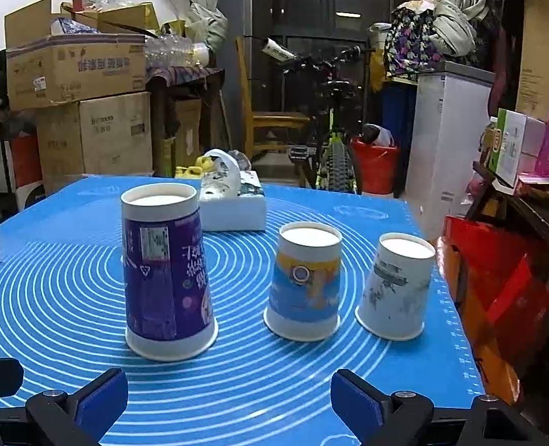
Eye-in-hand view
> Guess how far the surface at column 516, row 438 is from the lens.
Approximately 0.066 meters.
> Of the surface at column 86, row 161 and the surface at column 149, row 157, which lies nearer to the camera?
That would be the surface at column 86, row 161.
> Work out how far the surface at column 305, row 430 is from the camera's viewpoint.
Its depth is about 0.210 meters.
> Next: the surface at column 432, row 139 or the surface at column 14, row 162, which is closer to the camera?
The closer one is the surface at column 14, row 162.
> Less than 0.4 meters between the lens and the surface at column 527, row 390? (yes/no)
No.
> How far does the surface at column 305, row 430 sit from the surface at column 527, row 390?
Looks like 0.640 meters.
